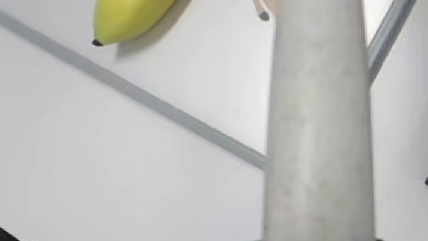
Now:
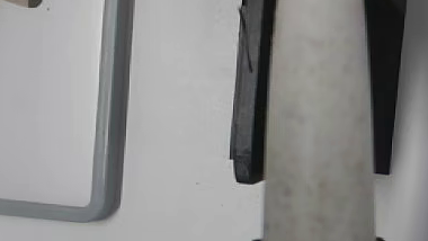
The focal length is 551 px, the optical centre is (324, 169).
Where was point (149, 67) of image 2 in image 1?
[391, 85]
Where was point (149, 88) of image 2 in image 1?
[384, 101]
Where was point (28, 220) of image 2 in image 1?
[247, 165]
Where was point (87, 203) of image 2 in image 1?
hidden
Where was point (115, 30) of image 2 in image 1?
[379, 48]
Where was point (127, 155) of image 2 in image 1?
hidden
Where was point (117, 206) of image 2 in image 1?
hidden
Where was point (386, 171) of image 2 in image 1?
out of view
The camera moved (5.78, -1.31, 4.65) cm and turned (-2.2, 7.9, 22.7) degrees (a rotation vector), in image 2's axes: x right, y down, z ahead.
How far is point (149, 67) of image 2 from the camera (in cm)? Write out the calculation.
Same point in image 1: (391, 85)
Lens distortion: small
With the camera's turn undone = (391, 85) rotated by (2.2, -7.9, -22.7) degrees = (275, 59)
Parallax in x = 275 - 149 = 126 px
Pixels from centre = 275 - 324 = -49 px
Depth = (focal length * move right - pixels from centre * move ahead) / parallax = (551 * 5.78 - (-49) * 4.65) / 126 = (3184.78 - (-227.85)) / 126 = 3412.63 / 126 = 27.1 cm
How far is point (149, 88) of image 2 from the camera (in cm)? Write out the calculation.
Same point in image 1: (384, 101)
Lens distortion: small
With the camera's turn undone = (384, 101) rotated by (2.2, -7.9, -22.7) degrees = (275, 77)
Parallax in x = 275 - 149 = 126 px
Pixels from centre = 275 - 324 = -49 px
Depth = (focal length * move right - pixels from centre * move ahead) / parallax = (551 * 5.78 - (-49) * 4.65) / 126 = (3184.78 - (-227.85)) / 126 = 3412.63 / 126 = 27.1 cm
